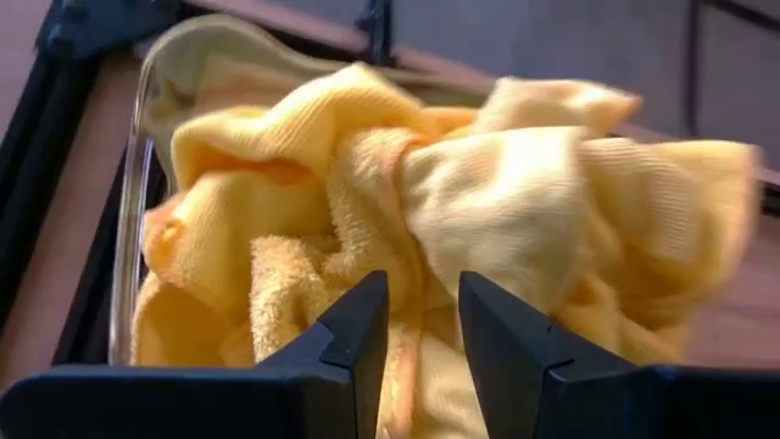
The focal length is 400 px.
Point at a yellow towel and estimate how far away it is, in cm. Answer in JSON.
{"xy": [345, 183], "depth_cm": 15.5}
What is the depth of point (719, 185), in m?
0.17
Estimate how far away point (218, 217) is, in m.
0.15
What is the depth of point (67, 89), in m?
0.21
